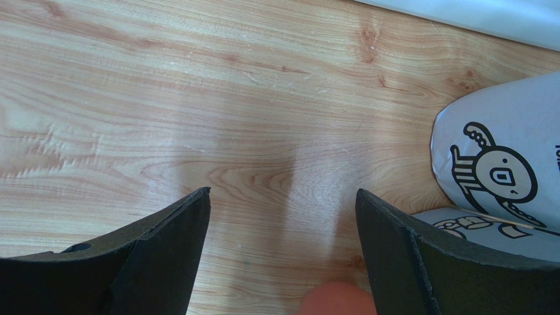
What is the depth value of the orange handle at pixel (335, 300)?
[A] 0.202 m [B] 0.340 m

A

Which of these is closer to the viewer: the surface at (537, 201) or the surface at (374, 120)?
[A] the surface at (537, 201) [B] the surface at (374, 120)

A

Which of the two, the surface at (492, 232) or the surface at (204, 22), is further from the camera?
[A] the surface at (204, 22) [B] the surface at (492, 232)

A

What's the z-distance of the grey printed roll at pixel (493, 170) from the camera?
[A] 0.246 m [B] 0.350 m [C] 0.499 m [D] 0.172 m

D

